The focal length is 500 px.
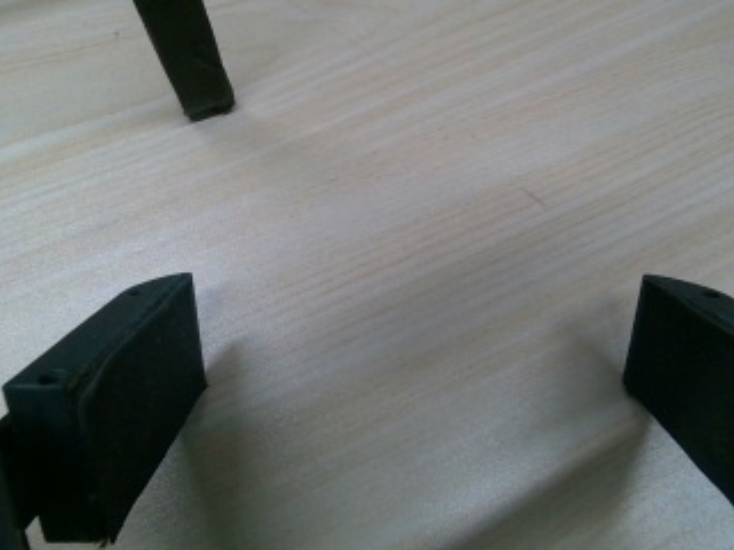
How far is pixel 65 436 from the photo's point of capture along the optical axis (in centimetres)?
6.4

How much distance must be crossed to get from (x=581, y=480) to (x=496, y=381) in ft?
0.09

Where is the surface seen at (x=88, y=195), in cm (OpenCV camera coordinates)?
(-8.0, -2.3, 14.3)

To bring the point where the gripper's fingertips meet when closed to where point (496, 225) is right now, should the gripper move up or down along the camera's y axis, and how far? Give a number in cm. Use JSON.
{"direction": "up", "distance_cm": 2.1}

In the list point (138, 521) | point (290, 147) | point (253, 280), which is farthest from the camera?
point (290, 147)

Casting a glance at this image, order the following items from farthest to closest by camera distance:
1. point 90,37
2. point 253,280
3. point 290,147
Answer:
point 90,37 > point 290,147 > point 253,280

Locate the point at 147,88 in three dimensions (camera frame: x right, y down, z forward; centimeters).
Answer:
(-7.2, -6.2, 16.5)

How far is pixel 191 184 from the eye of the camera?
14.6cm

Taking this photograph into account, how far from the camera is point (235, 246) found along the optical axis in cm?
13.6

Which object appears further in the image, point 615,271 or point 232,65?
point 232,65

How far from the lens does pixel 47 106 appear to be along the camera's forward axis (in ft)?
0.53

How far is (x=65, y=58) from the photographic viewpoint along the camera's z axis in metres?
0.17

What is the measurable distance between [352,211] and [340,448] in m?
0.06

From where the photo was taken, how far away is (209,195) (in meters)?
0.14

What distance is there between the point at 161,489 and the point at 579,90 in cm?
16.9

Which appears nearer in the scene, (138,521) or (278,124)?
(138,521)

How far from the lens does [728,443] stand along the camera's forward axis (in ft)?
0.24

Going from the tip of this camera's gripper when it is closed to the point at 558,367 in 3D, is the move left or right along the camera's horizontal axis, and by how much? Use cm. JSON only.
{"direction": "right", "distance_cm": 3.6}

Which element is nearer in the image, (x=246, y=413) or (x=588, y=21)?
(x=246, y=413)

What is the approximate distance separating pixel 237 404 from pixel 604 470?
8.4cm

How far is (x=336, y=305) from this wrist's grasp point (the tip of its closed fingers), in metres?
0.02

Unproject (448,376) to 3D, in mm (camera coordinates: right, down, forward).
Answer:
(19, 24, 119)

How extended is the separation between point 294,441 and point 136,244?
6.9cm

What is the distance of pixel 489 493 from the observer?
106 mm

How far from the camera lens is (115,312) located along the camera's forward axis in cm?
8.1

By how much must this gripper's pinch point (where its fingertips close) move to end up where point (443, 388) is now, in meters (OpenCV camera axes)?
(0.007, 0.019, 0.004)

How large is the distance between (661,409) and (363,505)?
6.1 centimetres
